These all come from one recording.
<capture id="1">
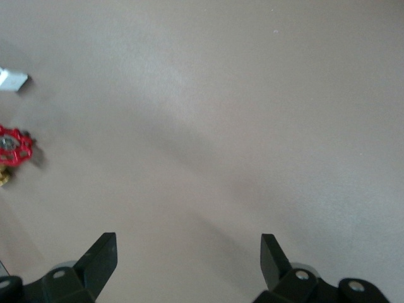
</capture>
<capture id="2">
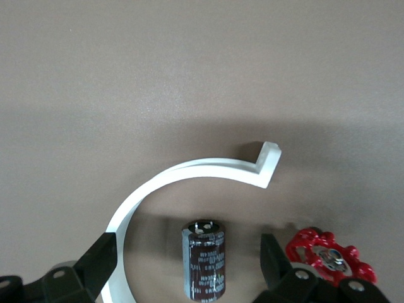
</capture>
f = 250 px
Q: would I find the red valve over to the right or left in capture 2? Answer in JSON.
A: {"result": "right"}
